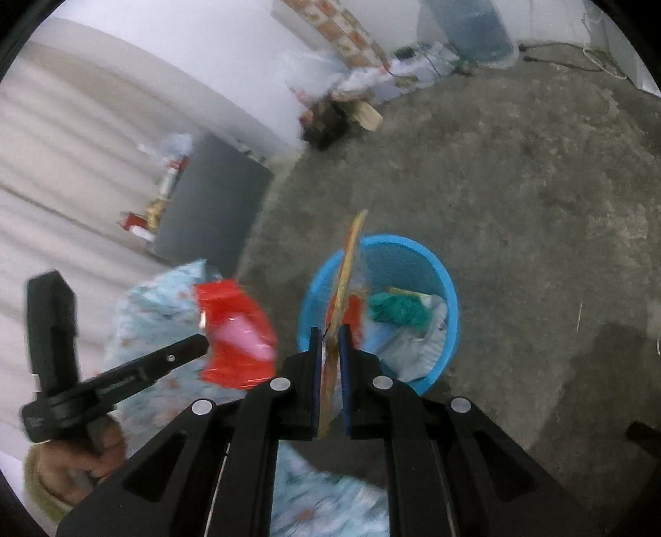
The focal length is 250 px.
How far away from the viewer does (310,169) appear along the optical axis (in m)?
0.954

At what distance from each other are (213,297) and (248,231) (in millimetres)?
936

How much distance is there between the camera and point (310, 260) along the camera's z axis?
777 mm

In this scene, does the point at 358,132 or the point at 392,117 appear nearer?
the point at 392,117

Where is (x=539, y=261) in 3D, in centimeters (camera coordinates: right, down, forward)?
(41.0, -2.1, 36.3)

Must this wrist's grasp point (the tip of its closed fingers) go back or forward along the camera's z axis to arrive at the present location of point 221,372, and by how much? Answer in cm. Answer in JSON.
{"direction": "forward", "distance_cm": 7.4}

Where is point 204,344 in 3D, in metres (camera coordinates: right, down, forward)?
(-0.099, 0.058, 0.183)

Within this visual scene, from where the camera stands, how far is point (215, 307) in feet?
0.704

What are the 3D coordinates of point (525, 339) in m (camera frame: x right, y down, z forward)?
(0.361, 0.121, 0.347)

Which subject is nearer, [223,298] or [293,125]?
[223,298]

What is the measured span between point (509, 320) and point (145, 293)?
723mm

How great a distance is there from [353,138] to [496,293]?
2.385ft

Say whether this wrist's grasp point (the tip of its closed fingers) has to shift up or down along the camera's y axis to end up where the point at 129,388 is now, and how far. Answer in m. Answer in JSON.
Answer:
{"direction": "down", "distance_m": 0.030}

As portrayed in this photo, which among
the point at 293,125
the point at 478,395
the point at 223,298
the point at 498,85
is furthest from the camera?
the point at 293,125

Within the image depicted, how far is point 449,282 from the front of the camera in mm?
273

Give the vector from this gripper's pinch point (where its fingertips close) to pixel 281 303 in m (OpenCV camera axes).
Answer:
(-0.145, 0.062, 0.673)

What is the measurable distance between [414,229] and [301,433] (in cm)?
57.3

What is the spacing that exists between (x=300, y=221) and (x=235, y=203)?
1.179ft

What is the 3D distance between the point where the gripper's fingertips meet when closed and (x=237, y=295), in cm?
12.5

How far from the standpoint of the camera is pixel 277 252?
90.7 centimetres

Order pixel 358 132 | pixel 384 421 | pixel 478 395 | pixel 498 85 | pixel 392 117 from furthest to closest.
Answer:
1. pixel 358 132
2. pixel 392 117
3. pixel 498 85
4. pixel 478 395
5. pixel 384 421

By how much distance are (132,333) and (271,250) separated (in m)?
0.660

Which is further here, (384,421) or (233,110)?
(233,110)

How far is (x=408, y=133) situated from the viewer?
0.681 metres

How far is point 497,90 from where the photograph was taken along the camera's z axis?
1.626 feet

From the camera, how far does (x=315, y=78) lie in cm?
88.3

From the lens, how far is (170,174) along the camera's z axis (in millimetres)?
865
